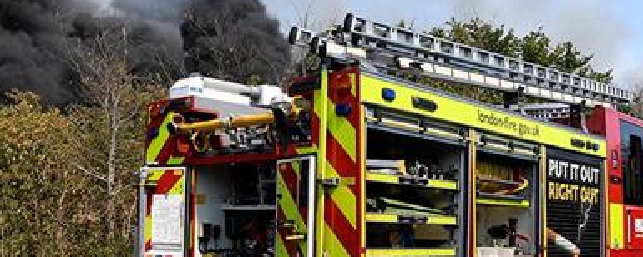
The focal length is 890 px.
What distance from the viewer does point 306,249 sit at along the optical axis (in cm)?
588

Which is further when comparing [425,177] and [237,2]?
[237,2]

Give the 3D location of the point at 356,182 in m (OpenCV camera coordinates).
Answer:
(0.23, 0.35, 5.79)

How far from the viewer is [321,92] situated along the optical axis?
6.02 m

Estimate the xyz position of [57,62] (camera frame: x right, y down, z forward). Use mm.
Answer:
(-9459, -2365, 31465)

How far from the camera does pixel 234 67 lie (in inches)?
673

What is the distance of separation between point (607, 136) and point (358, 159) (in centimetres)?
457

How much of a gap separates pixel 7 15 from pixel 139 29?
5.17 meters

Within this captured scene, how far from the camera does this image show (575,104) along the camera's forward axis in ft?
31.2

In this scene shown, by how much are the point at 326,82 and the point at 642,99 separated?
26246 millimetres

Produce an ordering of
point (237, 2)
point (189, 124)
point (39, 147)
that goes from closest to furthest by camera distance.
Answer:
point (189, 124) → point (39, 147) → point (237, 2)

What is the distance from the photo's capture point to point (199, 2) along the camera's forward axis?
3258 centimetres

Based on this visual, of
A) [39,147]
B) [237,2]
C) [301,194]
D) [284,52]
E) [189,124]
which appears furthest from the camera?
[237,2]

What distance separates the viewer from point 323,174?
5883 millimetres

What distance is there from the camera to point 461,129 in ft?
22.6

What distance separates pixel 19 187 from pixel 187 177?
16.0 feet

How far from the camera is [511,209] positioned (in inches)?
315

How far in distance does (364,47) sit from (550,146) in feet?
7.85

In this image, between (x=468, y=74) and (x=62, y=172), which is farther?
(x=62, y=172)

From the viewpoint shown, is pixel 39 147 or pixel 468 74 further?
pixel 39 147

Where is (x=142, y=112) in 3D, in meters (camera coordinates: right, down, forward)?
(-2.46, -0.22, 12.14)

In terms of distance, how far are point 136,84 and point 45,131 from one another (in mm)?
2227

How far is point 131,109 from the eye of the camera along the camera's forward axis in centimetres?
1201
